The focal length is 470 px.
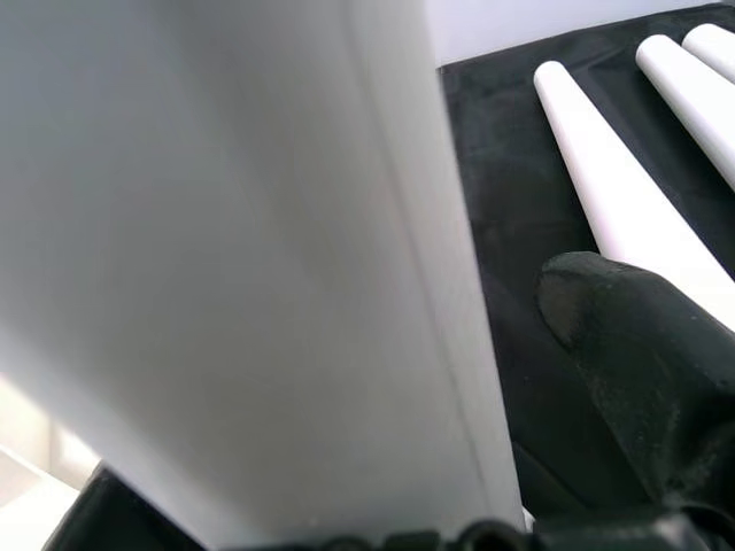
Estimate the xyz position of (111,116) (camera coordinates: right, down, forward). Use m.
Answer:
(-0.030, -0.018, 0.055)

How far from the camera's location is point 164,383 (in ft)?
0.22

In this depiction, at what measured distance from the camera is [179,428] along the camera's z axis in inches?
2.81

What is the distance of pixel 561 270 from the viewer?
0.10 metres

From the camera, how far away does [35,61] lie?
52mm

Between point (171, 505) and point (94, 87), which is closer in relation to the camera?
point (94, 87)

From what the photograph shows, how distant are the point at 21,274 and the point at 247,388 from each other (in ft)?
0.11

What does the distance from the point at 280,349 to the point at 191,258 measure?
0.02m

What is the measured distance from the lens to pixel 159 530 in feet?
0.24

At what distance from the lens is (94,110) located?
0.179 feet

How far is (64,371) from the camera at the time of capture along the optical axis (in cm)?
7.0

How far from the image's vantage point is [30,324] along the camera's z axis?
66mm

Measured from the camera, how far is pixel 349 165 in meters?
0.08

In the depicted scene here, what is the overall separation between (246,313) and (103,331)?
0.069 ft

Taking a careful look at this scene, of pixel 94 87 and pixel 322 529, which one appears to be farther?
pixel 322 529

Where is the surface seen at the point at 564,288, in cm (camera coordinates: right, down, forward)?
(3.9, 0.4, 9.2)

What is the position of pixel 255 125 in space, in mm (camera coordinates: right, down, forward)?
(-15, -19, 61)

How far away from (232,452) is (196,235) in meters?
0.04

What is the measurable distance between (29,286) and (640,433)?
9.0 centimetres

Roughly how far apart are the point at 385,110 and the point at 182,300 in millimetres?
51
